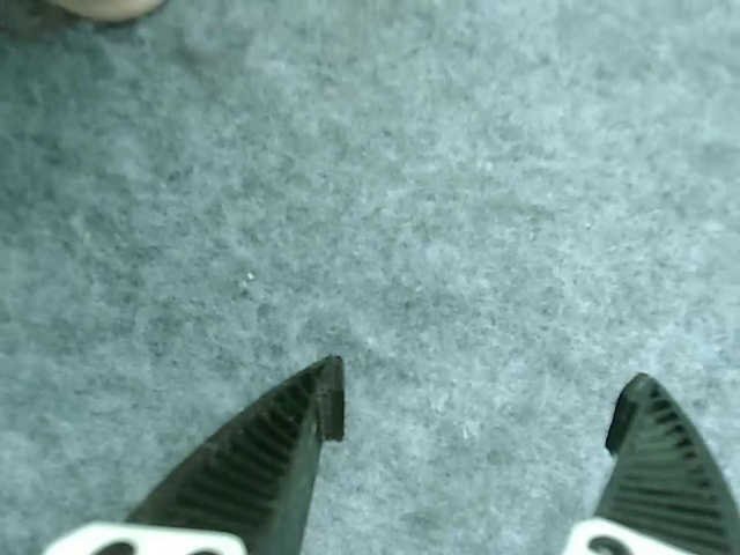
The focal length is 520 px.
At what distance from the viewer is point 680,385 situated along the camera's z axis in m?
0.145

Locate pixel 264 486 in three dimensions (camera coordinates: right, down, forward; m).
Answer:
(-0.020, 0.034, 0.086)

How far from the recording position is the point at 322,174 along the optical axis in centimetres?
13.5

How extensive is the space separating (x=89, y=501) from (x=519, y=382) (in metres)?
0.112

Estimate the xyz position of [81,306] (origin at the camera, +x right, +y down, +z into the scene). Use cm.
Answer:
(-7.4, 0.7, 12.8)

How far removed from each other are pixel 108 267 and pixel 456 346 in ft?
0.295

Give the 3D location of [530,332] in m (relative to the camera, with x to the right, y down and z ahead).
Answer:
(0.039, 0.015, 0.140)

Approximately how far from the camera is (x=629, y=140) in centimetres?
14.5

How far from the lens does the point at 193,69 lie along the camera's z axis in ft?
0.435

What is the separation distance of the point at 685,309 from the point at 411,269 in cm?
7.8

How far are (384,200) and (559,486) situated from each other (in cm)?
8.9

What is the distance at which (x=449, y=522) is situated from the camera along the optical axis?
137 mm

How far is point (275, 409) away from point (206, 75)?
8.6 cm

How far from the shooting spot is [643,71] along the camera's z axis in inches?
5.75

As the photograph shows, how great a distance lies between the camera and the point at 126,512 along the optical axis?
128 millimetres

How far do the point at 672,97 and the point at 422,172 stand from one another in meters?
0.075

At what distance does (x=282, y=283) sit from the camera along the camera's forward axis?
0.438 ft

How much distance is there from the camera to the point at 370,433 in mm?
135
